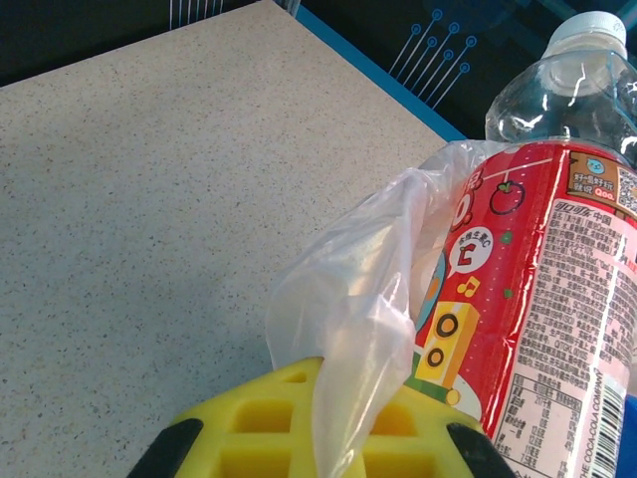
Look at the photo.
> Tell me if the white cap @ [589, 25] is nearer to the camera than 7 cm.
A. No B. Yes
A.
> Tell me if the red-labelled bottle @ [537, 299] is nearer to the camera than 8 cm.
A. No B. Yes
A.
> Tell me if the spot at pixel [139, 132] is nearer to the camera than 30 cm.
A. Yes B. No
B.
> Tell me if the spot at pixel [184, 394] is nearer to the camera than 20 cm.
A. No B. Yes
A.
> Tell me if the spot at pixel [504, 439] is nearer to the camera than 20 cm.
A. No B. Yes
B.
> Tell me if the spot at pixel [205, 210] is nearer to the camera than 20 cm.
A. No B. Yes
A.
